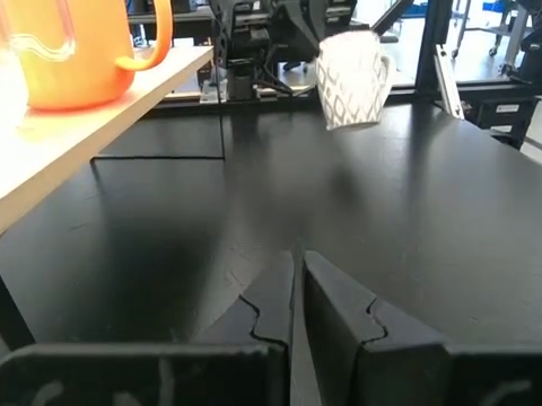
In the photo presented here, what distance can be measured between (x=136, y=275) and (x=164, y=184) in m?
0.167

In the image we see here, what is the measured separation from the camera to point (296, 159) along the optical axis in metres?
0.499

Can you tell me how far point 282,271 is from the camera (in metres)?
0.088

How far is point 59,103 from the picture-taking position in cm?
21.5

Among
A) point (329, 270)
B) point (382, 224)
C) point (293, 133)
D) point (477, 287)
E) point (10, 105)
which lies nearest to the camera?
point (329, 270)

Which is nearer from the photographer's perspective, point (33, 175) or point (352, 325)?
point (352, 325)

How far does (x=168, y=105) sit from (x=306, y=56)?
0.342 m

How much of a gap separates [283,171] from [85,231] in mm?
240

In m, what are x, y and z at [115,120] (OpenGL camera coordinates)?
(-0.094, 0.050, -0.220)

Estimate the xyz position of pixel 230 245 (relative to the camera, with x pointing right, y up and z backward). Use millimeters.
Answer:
(-38, -40, -343)

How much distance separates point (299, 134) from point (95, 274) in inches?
14.57

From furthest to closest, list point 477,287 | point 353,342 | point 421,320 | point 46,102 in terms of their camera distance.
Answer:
point 477,287 → point 421,320 → point 46,102 → point 353,342

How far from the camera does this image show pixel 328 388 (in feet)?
0.255

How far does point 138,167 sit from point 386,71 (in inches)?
13.55

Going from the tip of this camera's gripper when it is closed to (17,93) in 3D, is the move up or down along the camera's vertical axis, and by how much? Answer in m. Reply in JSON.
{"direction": "up", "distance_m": 0.073}

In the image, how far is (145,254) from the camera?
0.335 metres

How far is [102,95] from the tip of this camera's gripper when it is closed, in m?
0.184

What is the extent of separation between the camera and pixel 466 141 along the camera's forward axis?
0.536 meters

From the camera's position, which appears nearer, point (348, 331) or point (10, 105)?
point (348, 331)

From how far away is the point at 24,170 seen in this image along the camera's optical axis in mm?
153

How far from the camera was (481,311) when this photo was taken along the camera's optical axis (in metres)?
0.267

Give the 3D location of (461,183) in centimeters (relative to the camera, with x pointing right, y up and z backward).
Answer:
(22.3, 2.3, -43.2)

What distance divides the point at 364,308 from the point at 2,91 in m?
0.182

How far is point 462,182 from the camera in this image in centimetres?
43.2

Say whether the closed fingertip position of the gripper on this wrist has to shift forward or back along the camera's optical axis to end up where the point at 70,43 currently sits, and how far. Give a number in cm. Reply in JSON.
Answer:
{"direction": "forward", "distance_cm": 7.2}

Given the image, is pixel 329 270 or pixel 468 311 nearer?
pixel 329 270

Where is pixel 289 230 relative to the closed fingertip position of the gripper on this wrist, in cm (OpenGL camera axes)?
(1.0, -0.7, -25.0)
